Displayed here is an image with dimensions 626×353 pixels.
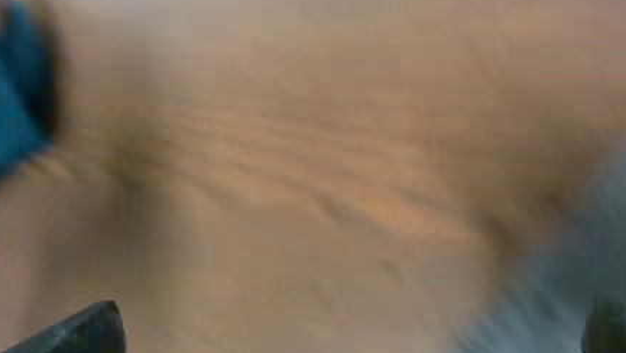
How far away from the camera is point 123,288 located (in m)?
0.315

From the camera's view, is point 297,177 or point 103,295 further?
point 103,295

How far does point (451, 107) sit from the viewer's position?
0.228 metres

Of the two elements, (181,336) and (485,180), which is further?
(181,336)

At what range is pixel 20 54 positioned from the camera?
0.469m

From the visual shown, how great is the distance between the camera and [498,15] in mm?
232

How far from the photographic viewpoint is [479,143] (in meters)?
0.213

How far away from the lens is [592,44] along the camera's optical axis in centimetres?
19.9

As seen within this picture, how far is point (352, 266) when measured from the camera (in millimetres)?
226

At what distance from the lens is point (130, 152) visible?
1.213 ft

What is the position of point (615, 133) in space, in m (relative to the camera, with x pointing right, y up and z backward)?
(0.123, 0.017, -0.181)

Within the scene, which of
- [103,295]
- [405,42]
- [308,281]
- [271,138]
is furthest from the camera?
[103,295]

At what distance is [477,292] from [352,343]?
6.2 cm

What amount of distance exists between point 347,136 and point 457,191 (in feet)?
0.238

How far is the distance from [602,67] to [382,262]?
130mm

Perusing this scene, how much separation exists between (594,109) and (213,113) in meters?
0.237

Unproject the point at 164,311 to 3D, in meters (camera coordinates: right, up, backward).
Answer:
(-0.087, -0.080, -0.286)

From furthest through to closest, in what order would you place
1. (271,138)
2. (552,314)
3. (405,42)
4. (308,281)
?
(271,138) > (405,42) > (308,281) > (552,314)

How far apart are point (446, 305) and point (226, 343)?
0.121 meters

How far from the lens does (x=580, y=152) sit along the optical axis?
18.6 centimetres

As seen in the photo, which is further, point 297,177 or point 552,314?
point 297,177

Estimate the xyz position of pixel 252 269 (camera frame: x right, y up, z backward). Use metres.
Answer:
(-0.032, -0.051, -0.261)

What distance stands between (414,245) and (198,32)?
26.2cm
